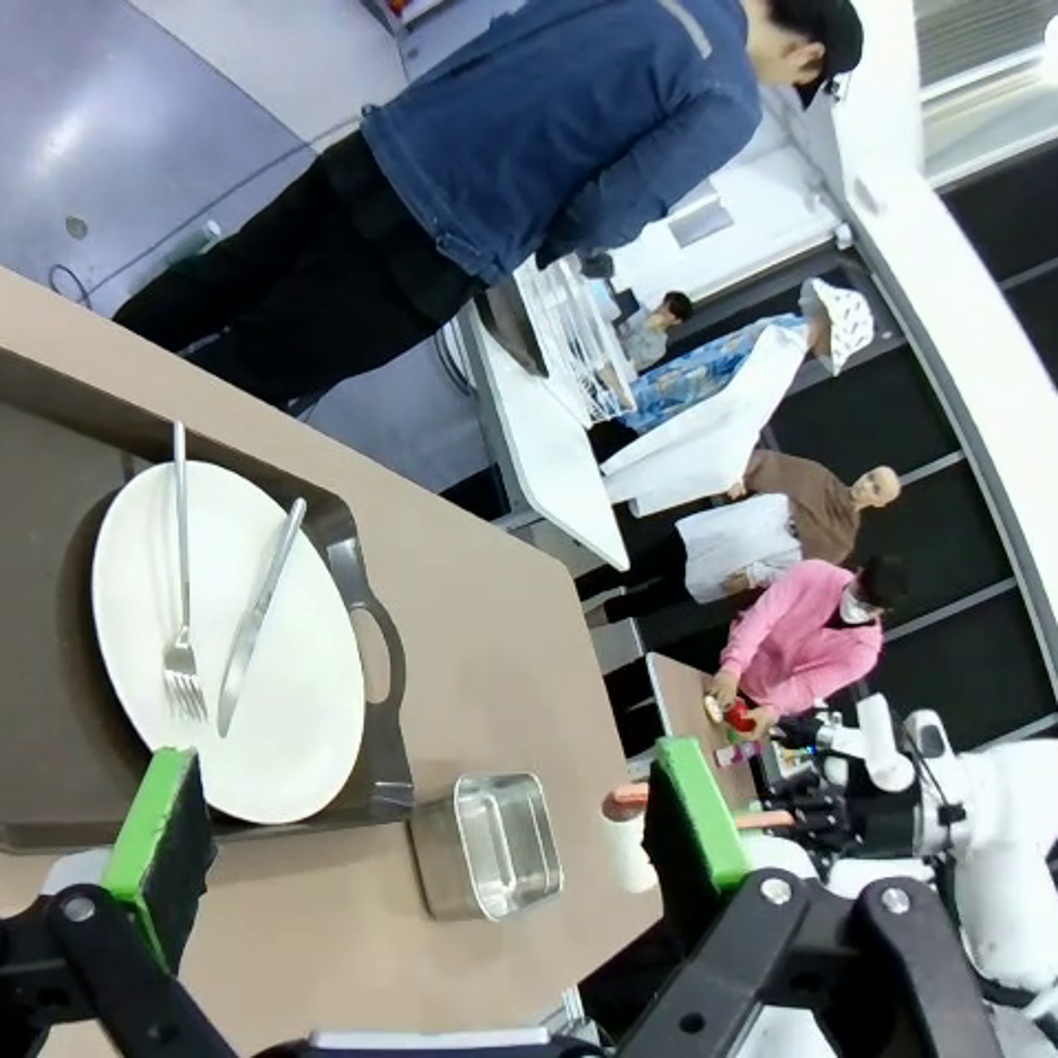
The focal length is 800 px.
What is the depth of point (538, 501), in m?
1.426
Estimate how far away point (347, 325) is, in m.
1.175
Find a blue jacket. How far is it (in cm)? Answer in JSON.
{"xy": [552, 133], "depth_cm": 99.0}
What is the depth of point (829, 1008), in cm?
9.0
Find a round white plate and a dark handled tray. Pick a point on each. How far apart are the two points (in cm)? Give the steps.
Round white plate: pixel (267, 686), depth ~ 54.5 cm
Dark handled tray: pixel (12, 640), depth ~ 39.0 cm
Gap in the image plane ~ 12.3 cm
Depth gap = 54.5 - 39.0 = 15.5 cm
Straight-line distance = sqrt(gap in the image plane**2 + depth gap**2) = sqrt(12.3**2 + 15.5**2) = 19.8 cm
